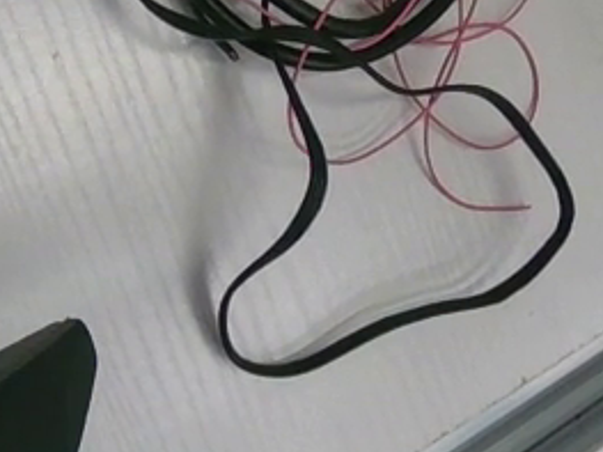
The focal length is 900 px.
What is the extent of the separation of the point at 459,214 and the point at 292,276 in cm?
6.3

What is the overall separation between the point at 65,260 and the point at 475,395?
14.5 cm

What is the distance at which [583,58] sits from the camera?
1.020 ft

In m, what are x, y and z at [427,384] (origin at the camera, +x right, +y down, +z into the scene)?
(0.041, 0.052, 0.292)

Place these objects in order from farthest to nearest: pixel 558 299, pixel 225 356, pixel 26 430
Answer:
pixel 558 299
pixel 225 356
pixel 26 430

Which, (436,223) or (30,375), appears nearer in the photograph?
(30,375)

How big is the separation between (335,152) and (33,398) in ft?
0.512

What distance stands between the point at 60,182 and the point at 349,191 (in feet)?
0.279

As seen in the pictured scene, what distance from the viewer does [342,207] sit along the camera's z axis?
271 mm

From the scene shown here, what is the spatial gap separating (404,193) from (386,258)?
0.069 feet

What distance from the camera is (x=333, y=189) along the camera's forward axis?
0.269m

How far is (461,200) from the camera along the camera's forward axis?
292 millimetres

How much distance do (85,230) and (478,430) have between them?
15.1 centimetres

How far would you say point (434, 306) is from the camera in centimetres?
28.1

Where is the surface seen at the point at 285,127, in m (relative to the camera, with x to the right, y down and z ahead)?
(-0.004, -0.028, 0.260)

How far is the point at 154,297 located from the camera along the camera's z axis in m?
0.247

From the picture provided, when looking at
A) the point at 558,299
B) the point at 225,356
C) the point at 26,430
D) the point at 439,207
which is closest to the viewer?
the point at 26,430

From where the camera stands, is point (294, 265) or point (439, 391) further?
point (439, 391)

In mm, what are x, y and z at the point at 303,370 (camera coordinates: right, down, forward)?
(1, 42, 264)

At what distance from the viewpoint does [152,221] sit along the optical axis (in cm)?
24.5

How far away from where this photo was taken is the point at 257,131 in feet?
0.840

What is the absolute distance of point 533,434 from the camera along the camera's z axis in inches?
12.54

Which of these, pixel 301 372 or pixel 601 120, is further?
pixel 601 120
